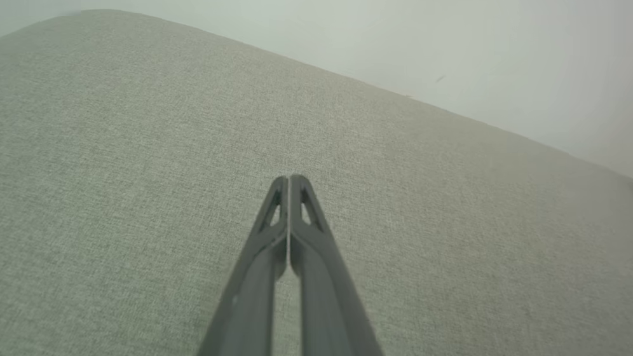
- Can you tell if the surface at x=310, y=42 is closer to the camera than the surface at x=569, y=349?
- No
- depth of the surface at x=147, y=47
- 0.321m
- is the surface at x=487, y=180 closer than 0.7m to the camera
- Yes
